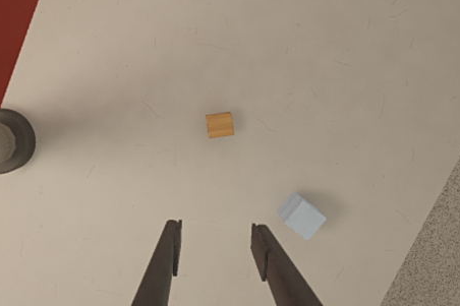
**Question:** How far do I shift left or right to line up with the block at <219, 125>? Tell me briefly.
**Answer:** 18 mm to the right, more or less.

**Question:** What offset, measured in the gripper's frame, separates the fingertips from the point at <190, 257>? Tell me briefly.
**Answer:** 20 mm to the left, 163 mm down and 272 mm forward to get there.

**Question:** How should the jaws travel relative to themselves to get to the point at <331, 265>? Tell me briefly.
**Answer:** 183 mm to the right, 174 mm down and 276 mm forward in the hand's frame.

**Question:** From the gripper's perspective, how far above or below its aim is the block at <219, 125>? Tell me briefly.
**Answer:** Shift 33 mm up to line up.

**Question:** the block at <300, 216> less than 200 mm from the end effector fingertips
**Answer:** No

